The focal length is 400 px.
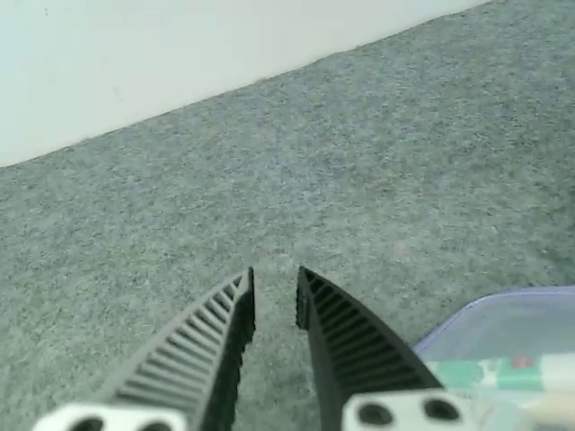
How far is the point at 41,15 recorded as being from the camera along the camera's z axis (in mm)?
370

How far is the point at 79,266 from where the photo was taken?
1.038 ft

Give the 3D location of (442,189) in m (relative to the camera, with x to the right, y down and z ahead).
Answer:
(0.127, -0.021, 0.330)

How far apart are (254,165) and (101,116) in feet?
0.64

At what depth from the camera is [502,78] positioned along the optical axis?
0.44m

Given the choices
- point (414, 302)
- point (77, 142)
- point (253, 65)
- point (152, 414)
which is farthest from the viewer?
point (253, 65)

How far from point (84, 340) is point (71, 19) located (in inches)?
11.78

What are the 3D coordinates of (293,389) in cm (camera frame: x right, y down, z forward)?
(0.4, 9.8, 23.0)

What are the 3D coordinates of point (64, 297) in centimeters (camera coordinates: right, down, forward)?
(-16.1, 5.9, 29.5)

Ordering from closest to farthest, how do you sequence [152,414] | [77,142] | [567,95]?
[152,414], [567,95], [77,142]

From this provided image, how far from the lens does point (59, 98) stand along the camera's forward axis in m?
0.42

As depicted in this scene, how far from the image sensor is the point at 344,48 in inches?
21.14

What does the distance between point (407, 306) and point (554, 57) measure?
1.280 feet

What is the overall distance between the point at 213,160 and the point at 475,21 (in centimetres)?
42.3

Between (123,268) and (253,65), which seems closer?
(123,268)

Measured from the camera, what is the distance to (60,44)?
1.281ft

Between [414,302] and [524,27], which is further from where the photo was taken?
[524,27]

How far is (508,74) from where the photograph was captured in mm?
447

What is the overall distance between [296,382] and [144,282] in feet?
0.45

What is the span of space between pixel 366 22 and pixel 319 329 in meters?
0.52

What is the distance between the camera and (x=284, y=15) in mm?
474

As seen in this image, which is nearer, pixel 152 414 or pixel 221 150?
pixel 152 414

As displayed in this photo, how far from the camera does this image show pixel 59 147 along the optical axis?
0.44m
